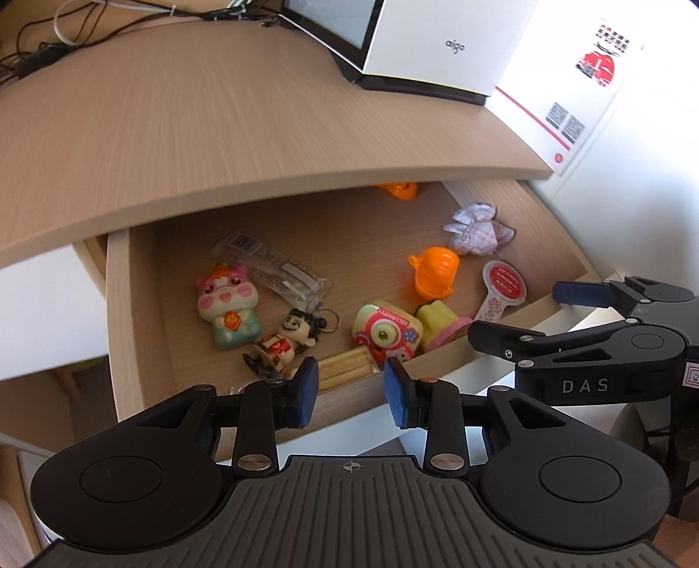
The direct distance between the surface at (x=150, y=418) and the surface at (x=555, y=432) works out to 10.5 centimetres.
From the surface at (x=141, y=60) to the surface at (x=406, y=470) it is 53.0 centimetres.
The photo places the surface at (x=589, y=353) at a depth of 12.6 centimetres.
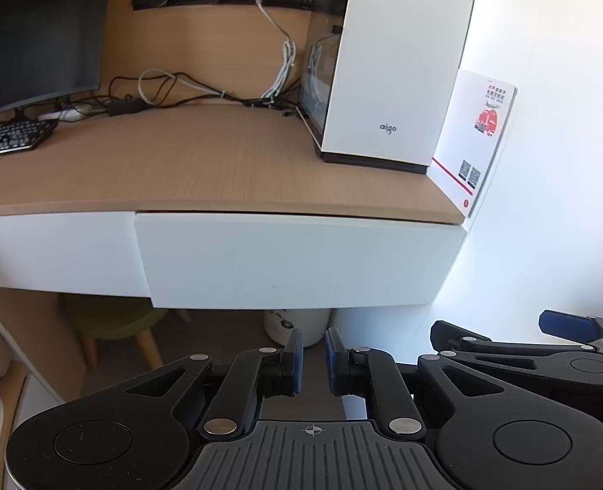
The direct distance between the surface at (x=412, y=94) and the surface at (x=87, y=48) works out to 80.2 centimetres.
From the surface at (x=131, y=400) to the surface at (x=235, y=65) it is 87.7 centimetres.
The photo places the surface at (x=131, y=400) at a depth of 6.5 centimetres.
